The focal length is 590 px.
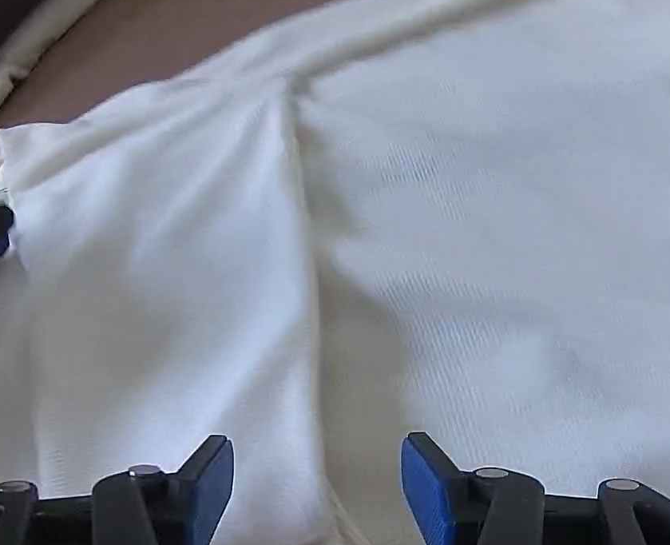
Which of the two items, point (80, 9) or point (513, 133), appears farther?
point (80, 9)

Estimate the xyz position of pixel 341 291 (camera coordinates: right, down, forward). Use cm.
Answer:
(0.3, 0.9, 27.1)

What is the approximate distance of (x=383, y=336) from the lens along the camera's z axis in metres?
0.258

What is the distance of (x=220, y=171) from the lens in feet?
1.058

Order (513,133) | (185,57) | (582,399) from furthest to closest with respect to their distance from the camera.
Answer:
(185,57)
(513,133)
(582,399)

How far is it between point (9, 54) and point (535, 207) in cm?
45.6

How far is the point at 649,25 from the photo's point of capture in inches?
13.98

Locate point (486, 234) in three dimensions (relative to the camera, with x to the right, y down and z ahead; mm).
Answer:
(74, -19, 284)

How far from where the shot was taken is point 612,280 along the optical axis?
259 millimetres

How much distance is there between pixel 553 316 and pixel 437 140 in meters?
0.123

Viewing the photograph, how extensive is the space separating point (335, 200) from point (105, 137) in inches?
6.79

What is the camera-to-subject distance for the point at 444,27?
0.379m

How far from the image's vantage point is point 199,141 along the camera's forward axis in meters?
0.342

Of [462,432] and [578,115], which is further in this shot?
[578,115]

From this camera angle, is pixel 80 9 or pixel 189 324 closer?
pixel 189 324

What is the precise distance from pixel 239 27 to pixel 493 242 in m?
0.312

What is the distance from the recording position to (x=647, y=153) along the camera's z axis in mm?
296

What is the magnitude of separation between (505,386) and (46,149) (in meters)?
0.326

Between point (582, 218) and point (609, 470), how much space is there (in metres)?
0.129

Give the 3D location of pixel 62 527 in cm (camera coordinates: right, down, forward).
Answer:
(-4.3, 4.0, 8.1)

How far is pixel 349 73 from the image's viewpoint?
365 millimetres

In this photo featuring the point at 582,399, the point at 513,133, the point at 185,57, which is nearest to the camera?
the point at 582,399

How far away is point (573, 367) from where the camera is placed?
0.775 feet
